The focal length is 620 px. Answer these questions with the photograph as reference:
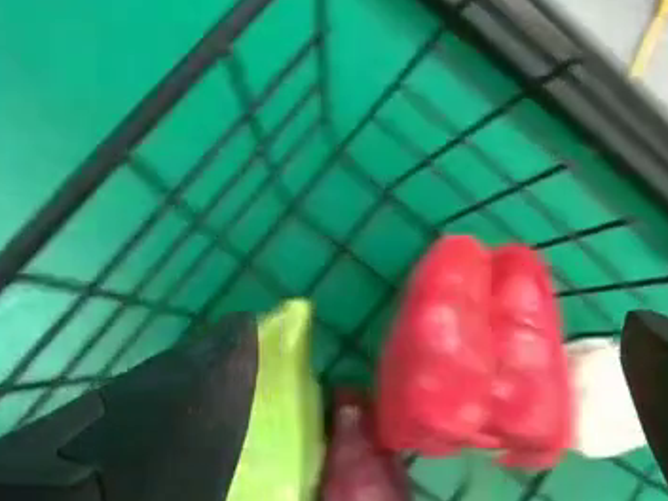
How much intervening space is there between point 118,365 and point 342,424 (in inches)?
3.47

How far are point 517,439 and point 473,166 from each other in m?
0.119

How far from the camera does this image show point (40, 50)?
0.808 feet

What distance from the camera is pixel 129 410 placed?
73mm

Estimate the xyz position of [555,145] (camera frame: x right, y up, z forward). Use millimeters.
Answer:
(102, 49, 275)

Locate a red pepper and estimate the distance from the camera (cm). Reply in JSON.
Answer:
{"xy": [471, 353], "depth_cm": 19.8}

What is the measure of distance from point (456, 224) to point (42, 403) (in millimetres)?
175

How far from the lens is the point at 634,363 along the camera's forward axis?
9.9 centimetres

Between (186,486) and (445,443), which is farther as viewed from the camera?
(445,443)

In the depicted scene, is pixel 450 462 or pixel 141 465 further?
pixel 450 462

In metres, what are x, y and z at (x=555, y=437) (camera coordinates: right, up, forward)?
(0.077, -0.065, 0.209)

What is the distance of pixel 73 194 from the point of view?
115mm

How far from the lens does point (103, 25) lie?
0.822 ft

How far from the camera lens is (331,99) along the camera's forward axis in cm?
26.3

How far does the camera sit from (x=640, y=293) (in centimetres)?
27.5

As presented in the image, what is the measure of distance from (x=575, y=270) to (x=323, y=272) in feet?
0.377

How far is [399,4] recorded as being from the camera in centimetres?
27.0

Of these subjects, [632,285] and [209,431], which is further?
[632,285]
